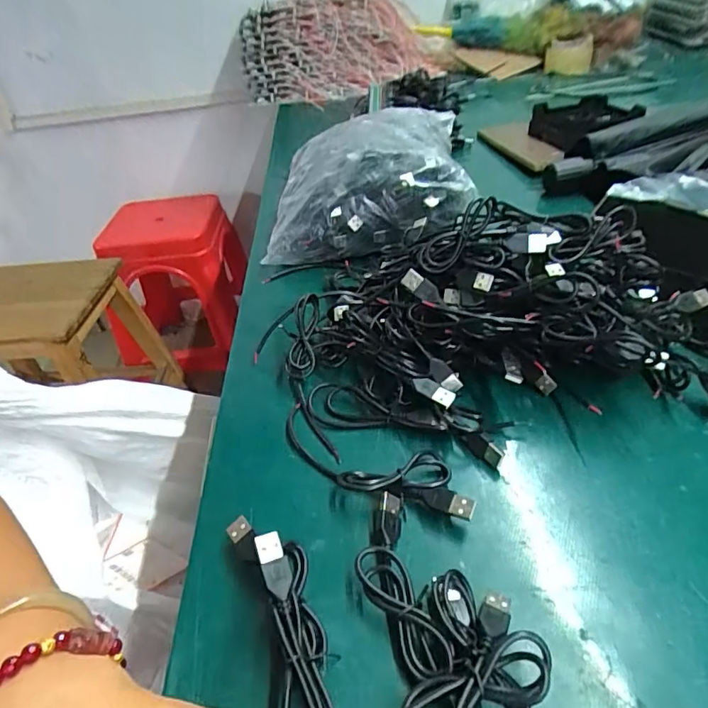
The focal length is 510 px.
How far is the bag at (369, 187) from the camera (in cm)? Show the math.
Edge pixels: (261, 259), (477, 194)
Real size ≈ 27.6 cm
Apparent size = √((477 − 261)² + (259 − 194)²) = 226 px
Depth = focal length × real size ÷ apparent size = 510 × 27.6 ÷ 226 = 62.3 cm
